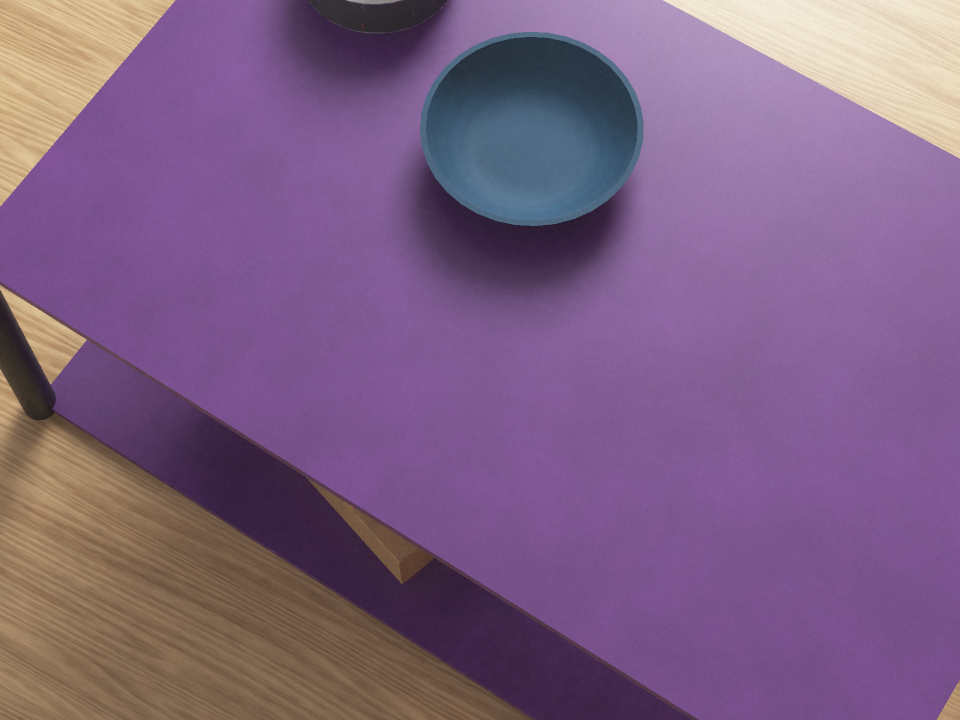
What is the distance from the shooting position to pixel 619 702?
1081mm

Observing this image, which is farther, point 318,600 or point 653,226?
point 318,600

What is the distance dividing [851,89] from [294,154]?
400 millimetres

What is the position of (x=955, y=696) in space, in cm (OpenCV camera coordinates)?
(25.6, 18.1, 108.6)

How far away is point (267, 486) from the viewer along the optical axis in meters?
1.133

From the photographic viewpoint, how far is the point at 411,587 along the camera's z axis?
1108 millimetres

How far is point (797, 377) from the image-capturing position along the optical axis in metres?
0.957

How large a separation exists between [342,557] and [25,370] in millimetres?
201

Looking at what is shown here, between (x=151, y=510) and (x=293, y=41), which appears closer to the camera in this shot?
(x=293, y=41)

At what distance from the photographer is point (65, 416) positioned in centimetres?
115.2

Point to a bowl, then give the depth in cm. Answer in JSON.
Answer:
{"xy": [531, 128], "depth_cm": 101.0}

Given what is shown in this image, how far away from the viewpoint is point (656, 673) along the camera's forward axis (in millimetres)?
900

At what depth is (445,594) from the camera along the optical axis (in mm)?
1106

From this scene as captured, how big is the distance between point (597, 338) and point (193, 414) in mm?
290

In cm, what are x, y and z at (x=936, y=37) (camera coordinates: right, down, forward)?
(28.4, -20.1, 125.5)

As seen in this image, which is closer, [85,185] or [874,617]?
[874,617]

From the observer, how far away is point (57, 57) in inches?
49.51

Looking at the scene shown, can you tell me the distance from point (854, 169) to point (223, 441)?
38.7cm
